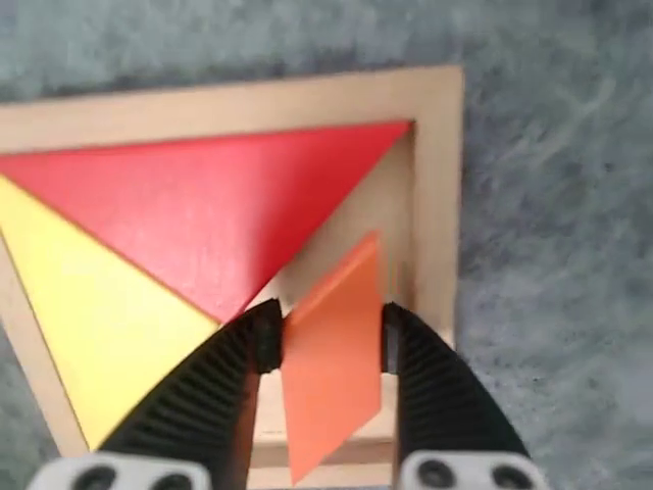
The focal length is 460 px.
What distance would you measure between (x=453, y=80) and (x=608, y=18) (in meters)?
0.04

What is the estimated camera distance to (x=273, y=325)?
114 millimetres

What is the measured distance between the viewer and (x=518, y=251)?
0.408 feet

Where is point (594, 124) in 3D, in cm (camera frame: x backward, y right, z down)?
(-11.0, 6.1, -2.9)

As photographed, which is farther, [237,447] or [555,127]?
[555,127]

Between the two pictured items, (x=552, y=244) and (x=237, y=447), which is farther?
(x=552, y=244)

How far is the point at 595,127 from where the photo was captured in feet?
0.36

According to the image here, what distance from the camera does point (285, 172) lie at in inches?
4.35

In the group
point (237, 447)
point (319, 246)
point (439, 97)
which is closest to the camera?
point (237, 447)

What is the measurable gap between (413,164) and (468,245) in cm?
3.0

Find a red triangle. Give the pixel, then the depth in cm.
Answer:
[215,214], 11.6 cm

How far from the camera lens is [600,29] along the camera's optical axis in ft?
0.33

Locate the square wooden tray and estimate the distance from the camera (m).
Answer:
[438, 204], 0.112 m

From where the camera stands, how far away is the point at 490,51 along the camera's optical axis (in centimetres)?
10.5

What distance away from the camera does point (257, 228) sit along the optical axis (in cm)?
11.7

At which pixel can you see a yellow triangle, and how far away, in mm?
[93,338], 134 mm

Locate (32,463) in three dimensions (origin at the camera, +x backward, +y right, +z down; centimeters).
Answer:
(-16.6, -11.1, 7.9)

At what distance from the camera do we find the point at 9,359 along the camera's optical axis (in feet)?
0.48

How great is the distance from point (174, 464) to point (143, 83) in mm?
86

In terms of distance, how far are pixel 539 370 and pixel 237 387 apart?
9.5 cm
